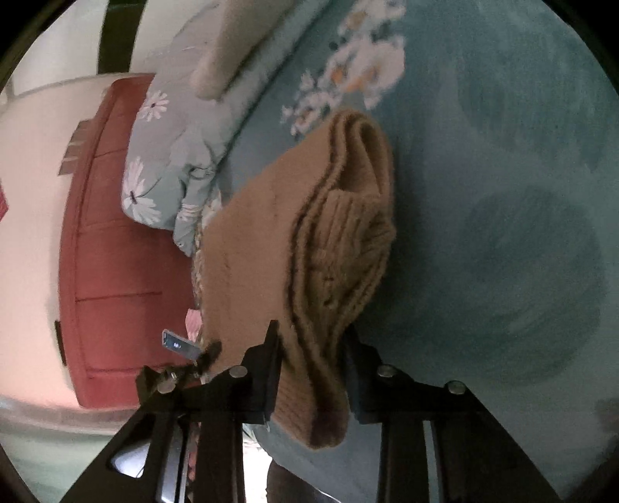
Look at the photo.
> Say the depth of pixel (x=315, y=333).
104 millimeters
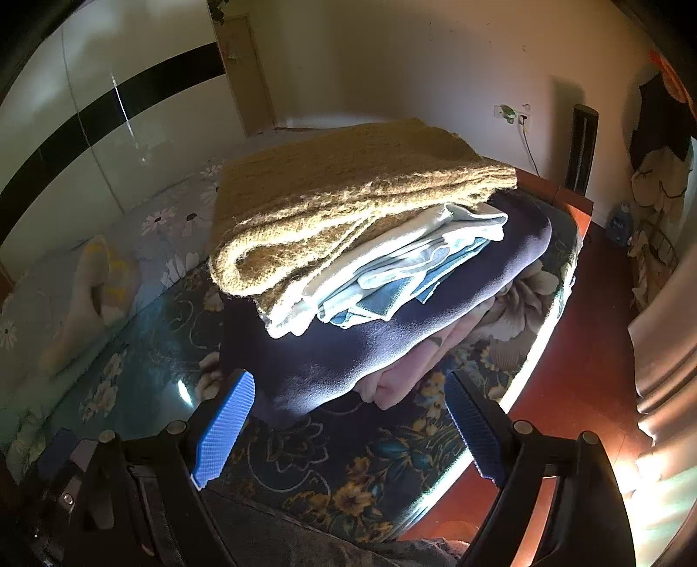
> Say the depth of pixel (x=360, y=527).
219 millimeters
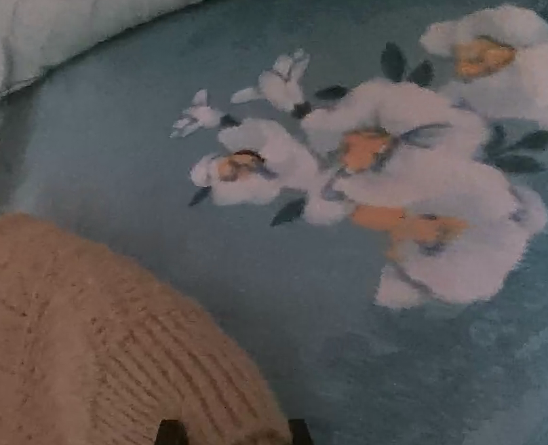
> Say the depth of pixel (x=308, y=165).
176 millimeters
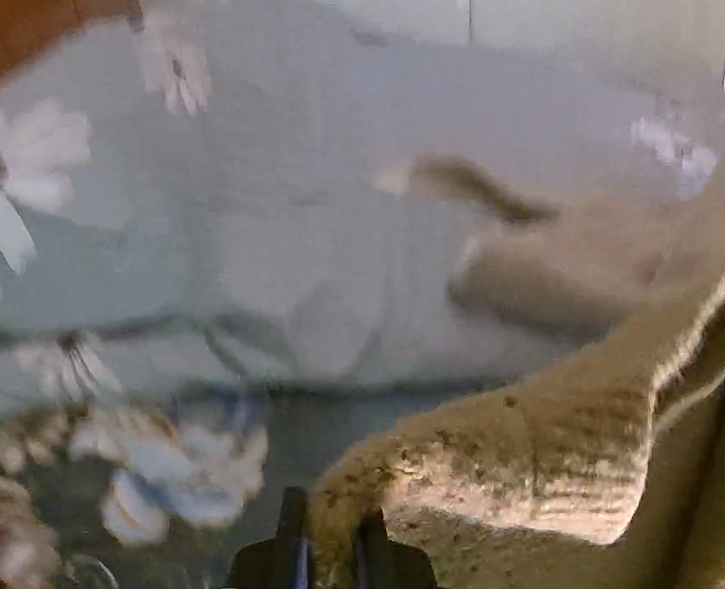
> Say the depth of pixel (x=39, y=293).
407 millimeters
